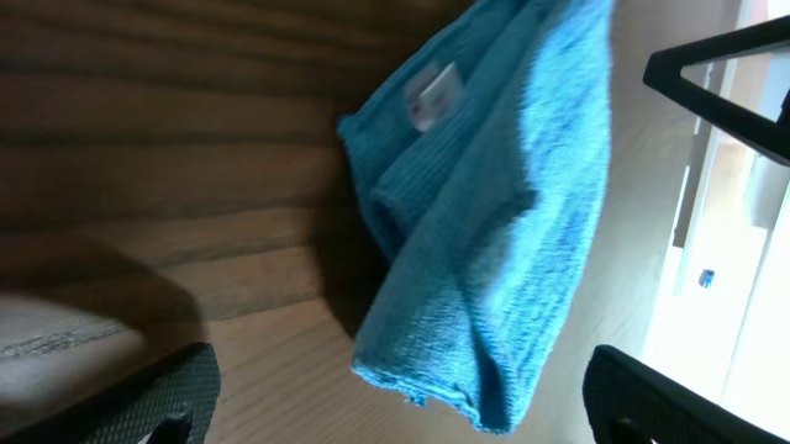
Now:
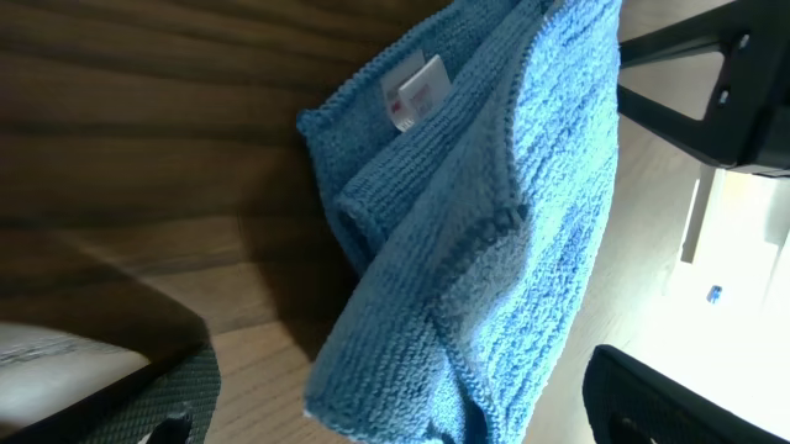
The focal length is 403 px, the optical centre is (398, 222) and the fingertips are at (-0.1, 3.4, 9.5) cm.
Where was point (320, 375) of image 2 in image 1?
[370, 335]
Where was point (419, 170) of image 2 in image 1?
[440, 165]
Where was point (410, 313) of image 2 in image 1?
[443, 283]
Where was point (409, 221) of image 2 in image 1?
[435, 208]
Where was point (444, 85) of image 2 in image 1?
[459, 90]
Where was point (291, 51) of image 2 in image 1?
[332, 66]
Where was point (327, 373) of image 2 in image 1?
[377, 332]
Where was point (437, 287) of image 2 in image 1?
[466, 259]
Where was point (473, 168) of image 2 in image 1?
[490, 161]
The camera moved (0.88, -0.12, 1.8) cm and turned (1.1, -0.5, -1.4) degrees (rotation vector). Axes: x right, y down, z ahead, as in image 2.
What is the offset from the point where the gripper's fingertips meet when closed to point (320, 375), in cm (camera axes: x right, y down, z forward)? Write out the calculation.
In image 1: (370, 335)
Lens distortion: small
Corrected for the turn = (370, 335) rotated by (-1.1, 0.5, 1.4) degrees = (371, 343)
Parallax in x = 371 - 320 = 51 px
Pixels from centre = 371 - 398 = -27 px
Depth = (focal length × move right - pixels from centre × move ahead) / parallax = (403 × 0.88 - (-27) × 1.8) / 51 = (354.64 - (-48.6)) / 51 = 403.24 / 51 = 7.9 cm
Right of the camera = (x - centre x) × depth / focal length = (320 - 398) × 7.9 / 403 = -1.5 cm
Down from the camera = (y - centre y) × depth / focal length = (375 - 222) × 7.9 / 403 = 3.0 cm
Offset = (right, down, depth) - fingertips = (-1.5, 3.0, 7.9) - (-0.1, 3.4, 9.5) = (-1.4, -0.4, -1.6) cm
If I closed now, would that point be between the fingertips? yes
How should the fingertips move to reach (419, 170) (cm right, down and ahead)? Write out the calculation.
In image 1: (440, 165)
Lens distortion: small
Corrected for the turn = (440, 165) rotated by (-1.1, 0.5, 1.4) degrees = (445, 174)
Parallax in x = 445 - 419 = 26 px
Pixels from centre = 445 - 398 = 47 px
Depth = (focal length × move right - pixels from centre × move ahead) / parallax = (403 × 0.88 - 47 × 1.8) / 26 = (354.64 - 84.6) / 26 = 270.04 / 26 = 10.4 cm
Right of the camera = (x - centre x) × depth / focal length = (419 - 398) × 10.4 / 403 = 0.5 cm
Down from the camera = (y - centre y) × depth / focal length = (170 - 222) × 10.4 / 403 = -1.3 cm
Offset = (right, down, depth) - fingertips = (0.5, -1.3, 10.4) - (-0.1, 3.4, 9.5) = (0.6, -4.7, 0.9) cm
If I closed now, would that point be between the fingertips? no
